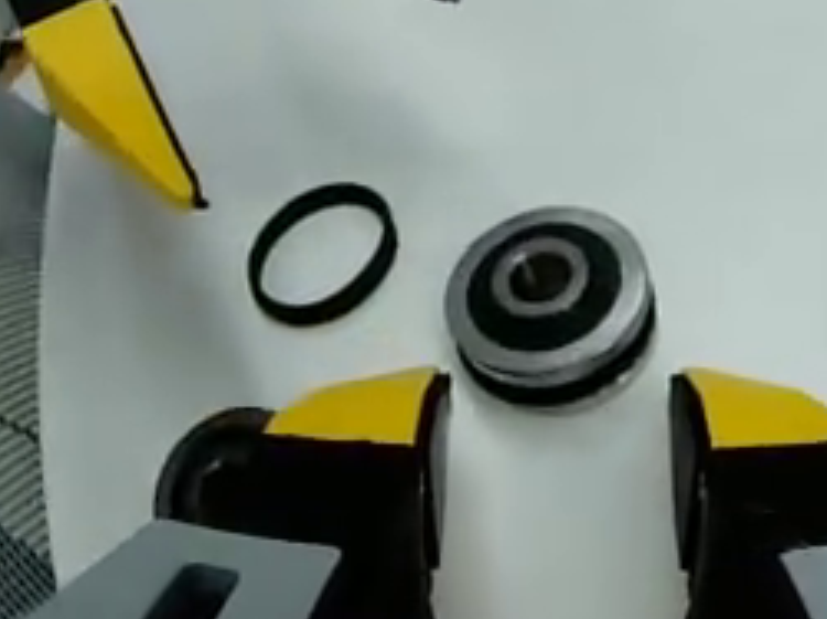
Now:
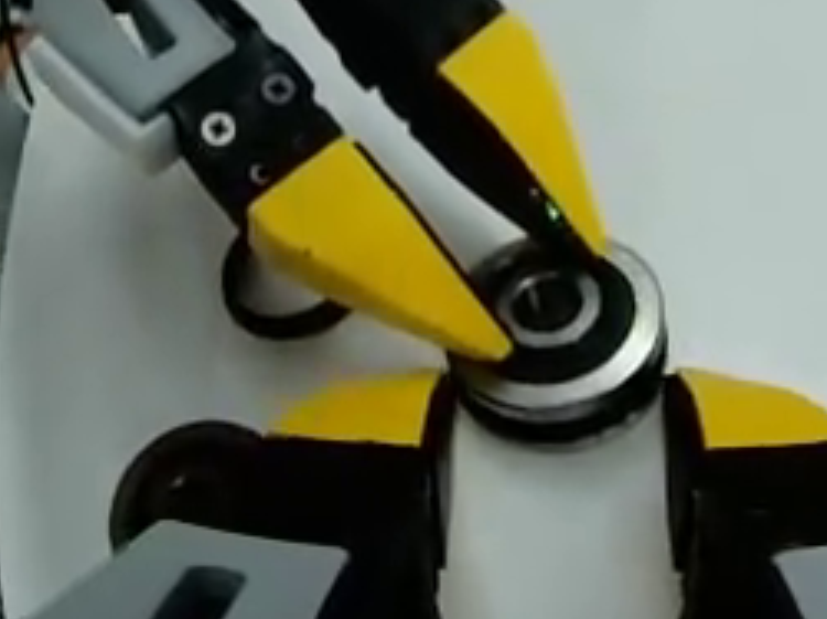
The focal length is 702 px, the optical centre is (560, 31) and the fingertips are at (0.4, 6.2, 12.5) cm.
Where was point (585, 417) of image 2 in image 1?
[577, 379]
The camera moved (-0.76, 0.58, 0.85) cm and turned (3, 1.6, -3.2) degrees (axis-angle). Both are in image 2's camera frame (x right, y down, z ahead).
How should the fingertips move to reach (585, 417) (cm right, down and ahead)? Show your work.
Match in image 1: (577, 379)
Lens distortion: large, but it mostly cancels out here
With the camera's turn undone = (577, 379) rotated by (-3, -1.6, 3.2) degrees = (537, 426)
Parallax in x = 537 - 585 = -48 px
Pixels from centre = 537 - 560 = -23 px
Depth = (focal length · move right - pixels from centre · move ahead) / parallax = (702 · (-0.76) - (-23) · 0.85) / (-48) = (-533.52 - (-19.55)) / (-48) = -513.97 / (-48) = 10.7 cm
Right of the camera ≈ 0.4 cm
Down from the camera ≈ 6.6 cm
Offset = (right, down, depth) - fingertips = (0.4, 6.6, 10.7) - (0.4, 6.2, 12.5) = (0.0, 0.4, -1.8) cm
Between the fingers? yes
